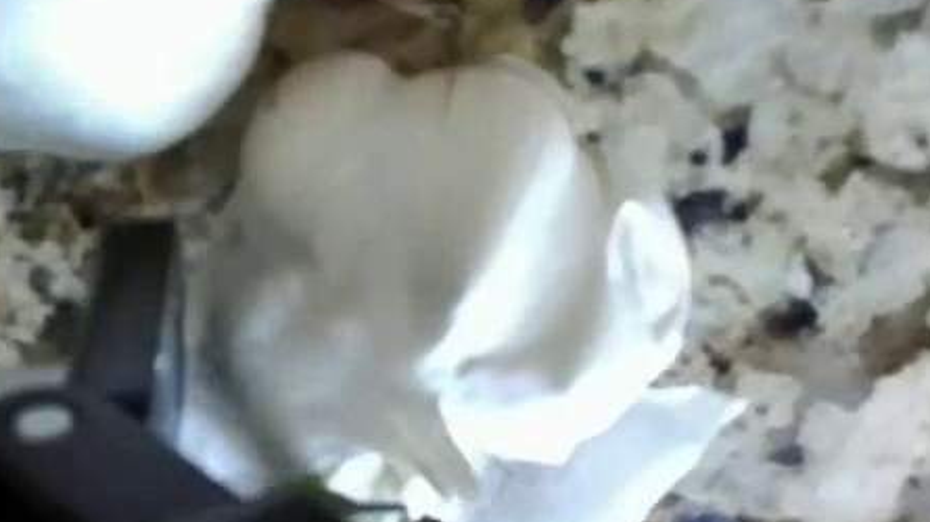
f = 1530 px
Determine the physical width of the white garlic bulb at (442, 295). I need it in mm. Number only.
47
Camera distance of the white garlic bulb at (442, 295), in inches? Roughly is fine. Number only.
6
